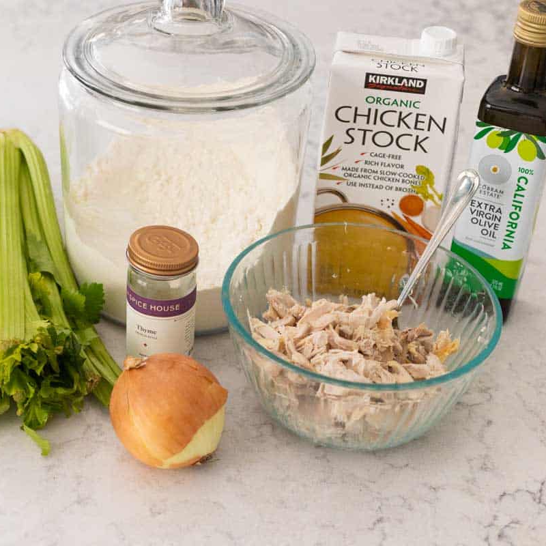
Along the viewing direction, how far away is the point at column 370, row 127? [cm] About 111.5 centimetres.
Depth reading at the chicken stock carton? [cm] Approximately 111.2 centimetres.
Give the 3D distance separating the metal spoon at pixel column 444, row 226 and the glass mixing bowl at pixel column 357, row 278. [cm] Best guess: 11.0 centimetres.
Compute the depth of the celery bunch in camera coordinates. [cm] Maybe 112.0 centimetres.
What's the camera depth reading for the metal spoon? [cm] Close to 108.4 centimetres.
From this vantage point, how far off is the point at column 171, row 127? [cm] I'd estimate 109.6 centimetres.
please estimate depth for the spice jar at pixel column 160, row 291
[cm] 105.2 centimetres, roughly.
